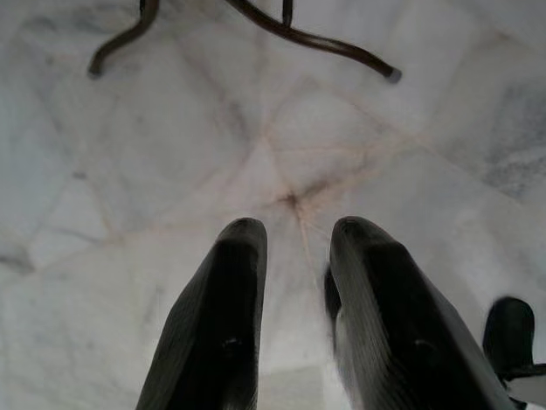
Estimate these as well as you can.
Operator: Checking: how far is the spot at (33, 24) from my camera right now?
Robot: 88.8 cm
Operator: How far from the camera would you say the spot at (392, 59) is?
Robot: 70.8 cm
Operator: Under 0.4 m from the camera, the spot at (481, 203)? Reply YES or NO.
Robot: NO
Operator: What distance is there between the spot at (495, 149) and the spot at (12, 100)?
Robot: 109.7 cm
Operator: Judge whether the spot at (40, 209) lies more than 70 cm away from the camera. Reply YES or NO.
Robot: YES
